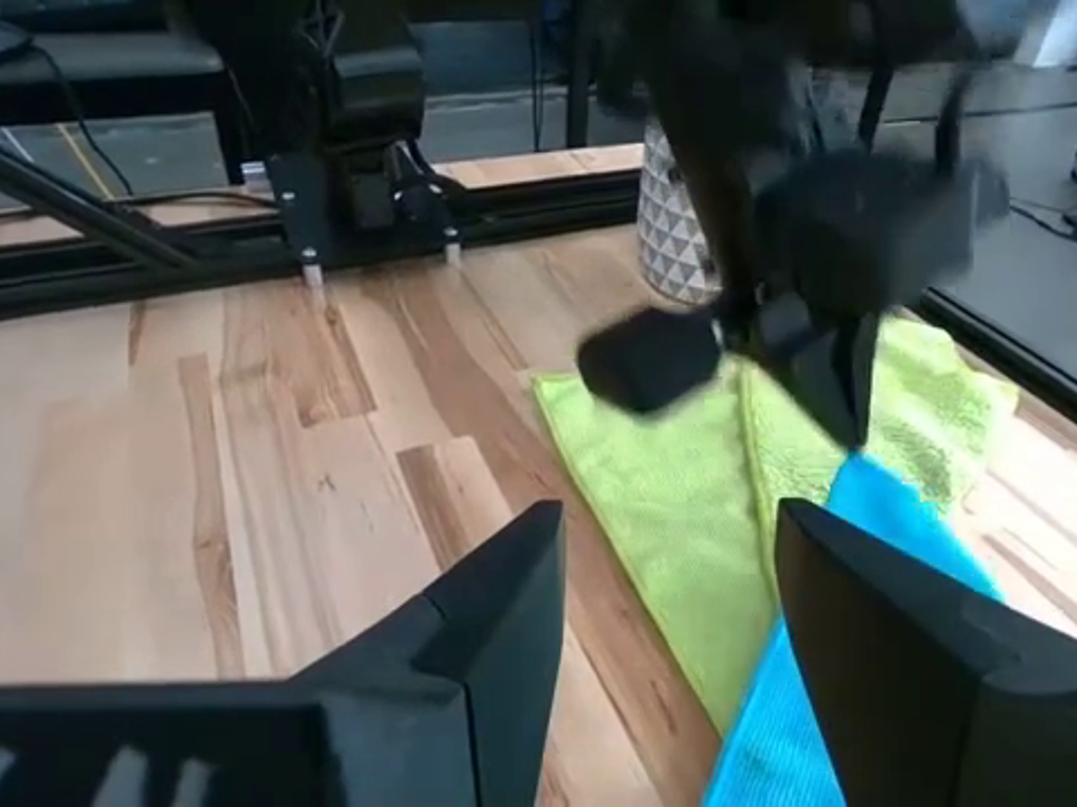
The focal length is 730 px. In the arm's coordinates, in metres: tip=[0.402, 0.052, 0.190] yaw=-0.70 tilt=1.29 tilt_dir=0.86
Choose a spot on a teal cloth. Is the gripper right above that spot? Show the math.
Teal cloth: at (772, 765)
Going straight down, the gripper lands: below the picture
Gap right in the picture: about 0.062 m
Gap up in the picture: about 0.065 m
Picture right, in the arm's axes = (cos(yaw), sin(yaw)) = (cos(-0.70), sin(-0.70)) = (0.765, -0.644)
Picture up, in the arm's axes = (-sin(yaw), cos(yaw)) = (0.644, 0.765)
Move = gap right * picture right + gap up * picture up = 0.062 * (0.765, -0.644) + 0.065 * (0.644, 0.765) = (0.089, 0.010) m
Target = tip + move = (0.402, 0.052) + (0.089, 0.010) = (0.491, 0.062) m
Length of the move = sqrt(0.089^2 + 0.010^2) = 0.090 m
Lined up (within 0.02 m)? 0.090 >= 0.02, so no
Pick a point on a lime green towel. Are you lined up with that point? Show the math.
Lime green towel: at (683, 478)
Going straight down, the gripper lands: below the picture
Gap right in the picture: about 0.039 m
Gap up in the picture: about 0.227 m
Picture right, in the arm's axes = (cos(yaw), sin(yaw)) = (cos(-0.70), sin(-0.70)) = (0.765, -0.644)
Picture up, in the arm's axes = (-sin(yaw), cos(yaw)) = (0.644, 0.765)
Move = gap right * picture right + gap up * picture up = 0.039 * (0.765, -0.644) + 0.227 * (0.644, 0.765) = (0.176, 0.149) m
Target = tip + move = (0.402, 0.052) + (0.176, 0.149) = (0.578, 0.201) m
Length of the move = sqrt(0.176^2 + 0.149^2) = 0.231 m
Lined up (within 0.02 m)? 0.231 >= 0.02, so no
